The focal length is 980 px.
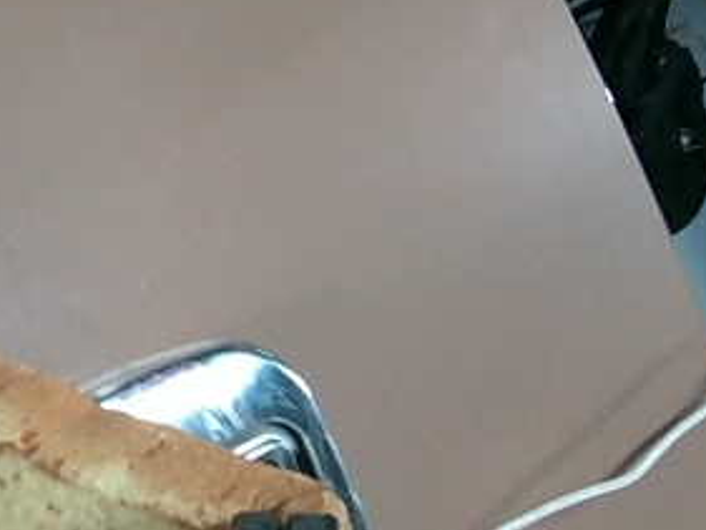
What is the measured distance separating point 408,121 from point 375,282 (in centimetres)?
13.4

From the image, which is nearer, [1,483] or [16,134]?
[1,483]

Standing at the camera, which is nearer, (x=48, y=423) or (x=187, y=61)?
(x=48, y=423)

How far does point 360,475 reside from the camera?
2.139 ft

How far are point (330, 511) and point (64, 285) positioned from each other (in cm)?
43.6

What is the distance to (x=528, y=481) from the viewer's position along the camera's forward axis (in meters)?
0.726

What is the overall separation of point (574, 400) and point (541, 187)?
0.175 metres

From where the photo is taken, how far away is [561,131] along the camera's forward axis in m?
0.830

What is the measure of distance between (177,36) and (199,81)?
34 mm

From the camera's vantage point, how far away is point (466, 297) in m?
0.733

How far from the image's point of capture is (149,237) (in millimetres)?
609

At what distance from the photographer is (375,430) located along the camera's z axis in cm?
66.6

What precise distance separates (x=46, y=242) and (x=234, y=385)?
0.211 m

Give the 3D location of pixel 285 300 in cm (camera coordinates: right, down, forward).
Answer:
(-4.5, 2.3, 65.0)

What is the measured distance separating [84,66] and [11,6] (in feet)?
0.186

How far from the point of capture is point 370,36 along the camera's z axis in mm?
741

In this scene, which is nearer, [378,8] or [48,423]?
[48,423]

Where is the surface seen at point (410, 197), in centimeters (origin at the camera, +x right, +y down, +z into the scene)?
(4.3, -5.1, 72.7)

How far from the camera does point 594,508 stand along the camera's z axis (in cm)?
75.3

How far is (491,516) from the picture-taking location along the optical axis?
0.701 m

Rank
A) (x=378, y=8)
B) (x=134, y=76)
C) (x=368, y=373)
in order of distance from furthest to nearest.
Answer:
(x=378, y=8) > (x=368, y=373) > (x=134, y=76)

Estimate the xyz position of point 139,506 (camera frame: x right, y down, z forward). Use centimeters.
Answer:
(-3.8, 4.3, 17.7)

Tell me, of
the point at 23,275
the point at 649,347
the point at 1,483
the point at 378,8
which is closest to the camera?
the point at 1,483
